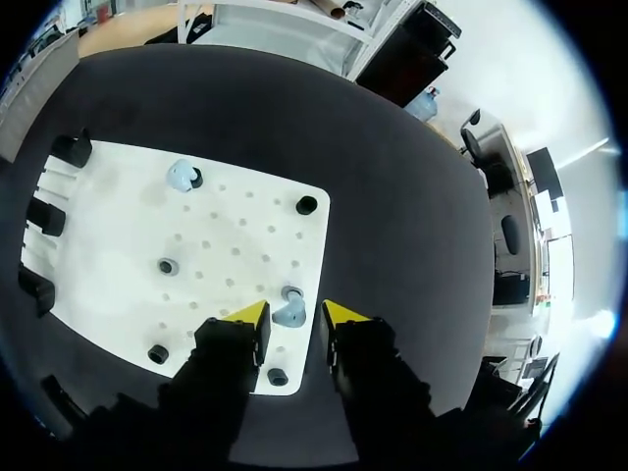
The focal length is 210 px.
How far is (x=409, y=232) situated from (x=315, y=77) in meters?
0.207

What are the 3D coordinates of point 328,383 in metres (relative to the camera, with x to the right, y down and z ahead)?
(0.021, 0.123, 0.131)

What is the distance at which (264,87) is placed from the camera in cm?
17.2

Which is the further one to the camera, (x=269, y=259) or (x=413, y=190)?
(x=413, y=190)

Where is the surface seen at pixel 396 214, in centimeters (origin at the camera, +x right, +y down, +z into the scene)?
(9.3, -1.4, 18.8)

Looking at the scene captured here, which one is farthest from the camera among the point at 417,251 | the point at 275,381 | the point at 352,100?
the point at 352,100

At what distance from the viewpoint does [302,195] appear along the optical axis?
15.3 centimetres

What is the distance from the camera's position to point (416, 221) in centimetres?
19.7

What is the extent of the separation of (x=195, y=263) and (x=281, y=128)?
13.0cm

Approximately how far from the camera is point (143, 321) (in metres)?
0.097

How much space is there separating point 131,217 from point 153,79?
0.159 metres

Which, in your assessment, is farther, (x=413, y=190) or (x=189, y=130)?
(x=413, y=190)

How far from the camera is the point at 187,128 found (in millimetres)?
139

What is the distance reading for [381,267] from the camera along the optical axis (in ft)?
0.553

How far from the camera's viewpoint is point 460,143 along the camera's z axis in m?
1.543

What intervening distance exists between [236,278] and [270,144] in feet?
0.352

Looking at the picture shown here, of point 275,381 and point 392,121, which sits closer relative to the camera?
point 275,381

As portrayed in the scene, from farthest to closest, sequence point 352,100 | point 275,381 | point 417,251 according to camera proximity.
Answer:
point 352,100, point 417,251, point 275,381

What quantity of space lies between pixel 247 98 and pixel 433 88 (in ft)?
5.061

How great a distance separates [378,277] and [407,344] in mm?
84

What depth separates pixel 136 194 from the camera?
4.42 inches

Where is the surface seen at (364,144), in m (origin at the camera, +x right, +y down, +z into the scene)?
(0.065, -0.086, 0.195)

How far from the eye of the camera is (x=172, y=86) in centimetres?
14.0
